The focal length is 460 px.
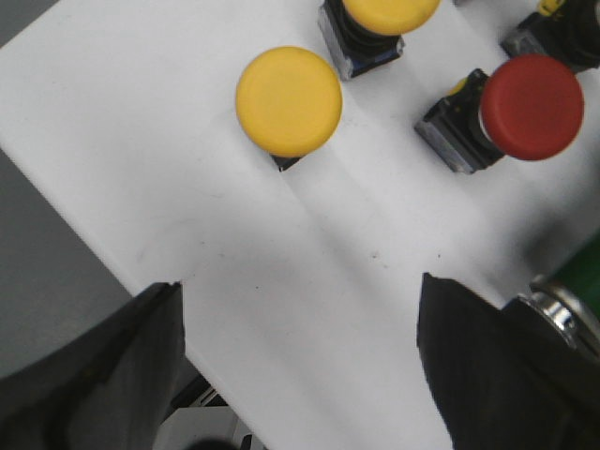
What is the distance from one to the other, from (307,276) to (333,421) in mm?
78

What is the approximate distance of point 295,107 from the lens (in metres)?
0.163

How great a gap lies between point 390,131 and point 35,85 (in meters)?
0.180

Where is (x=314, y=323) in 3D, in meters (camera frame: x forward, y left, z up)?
(0.242, -0.007, -0.062)

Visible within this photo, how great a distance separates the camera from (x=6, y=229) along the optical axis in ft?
3.074

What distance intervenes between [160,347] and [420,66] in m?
0.200

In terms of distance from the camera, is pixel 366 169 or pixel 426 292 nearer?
pixel 426 292

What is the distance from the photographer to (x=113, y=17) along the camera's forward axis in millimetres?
232

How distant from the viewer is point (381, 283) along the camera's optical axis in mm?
244

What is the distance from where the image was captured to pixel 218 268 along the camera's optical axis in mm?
239

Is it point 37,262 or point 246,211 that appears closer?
point 246,211

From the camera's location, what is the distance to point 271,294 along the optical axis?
241mm

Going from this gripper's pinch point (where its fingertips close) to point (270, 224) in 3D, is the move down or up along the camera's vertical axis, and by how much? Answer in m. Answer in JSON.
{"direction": "up", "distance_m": 0.023}

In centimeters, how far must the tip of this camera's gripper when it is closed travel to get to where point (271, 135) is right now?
7.4

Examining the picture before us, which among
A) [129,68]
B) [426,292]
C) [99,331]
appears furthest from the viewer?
[129,68]

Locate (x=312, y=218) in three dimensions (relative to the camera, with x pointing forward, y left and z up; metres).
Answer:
(0.241, -0.006, -0.007)

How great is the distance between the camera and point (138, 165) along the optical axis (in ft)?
0.770

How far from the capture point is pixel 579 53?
0.682ft

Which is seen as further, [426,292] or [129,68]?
[129,68]

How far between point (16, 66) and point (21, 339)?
898 millimetres

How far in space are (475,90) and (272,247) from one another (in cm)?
12.2

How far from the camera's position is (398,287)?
245mm

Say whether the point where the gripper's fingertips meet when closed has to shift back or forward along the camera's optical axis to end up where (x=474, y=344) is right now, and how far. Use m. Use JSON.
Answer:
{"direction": "back", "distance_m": 0.027}

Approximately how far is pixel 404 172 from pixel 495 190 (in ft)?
0.164

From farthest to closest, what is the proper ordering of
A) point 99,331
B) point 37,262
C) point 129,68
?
1. point 37,262
2. point 129,68
3. point 99,331

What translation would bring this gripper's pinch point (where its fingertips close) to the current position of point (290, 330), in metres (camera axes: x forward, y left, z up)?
(0.125, 0.005, -0.032)

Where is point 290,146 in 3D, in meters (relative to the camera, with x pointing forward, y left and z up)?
(0.163, 0.004, 0.021)
